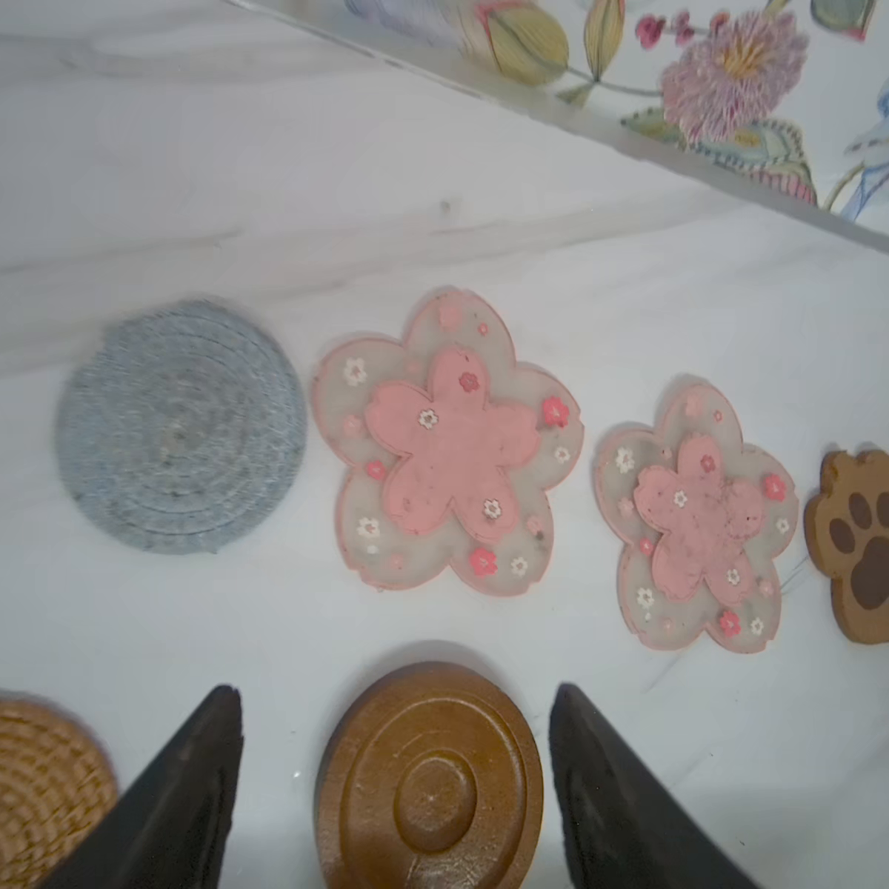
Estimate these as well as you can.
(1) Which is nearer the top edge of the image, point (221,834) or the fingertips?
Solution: the fingertips
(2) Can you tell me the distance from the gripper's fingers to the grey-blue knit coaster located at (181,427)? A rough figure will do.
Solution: approx. 0.17 m
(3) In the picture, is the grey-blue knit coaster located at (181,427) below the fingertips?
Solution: no
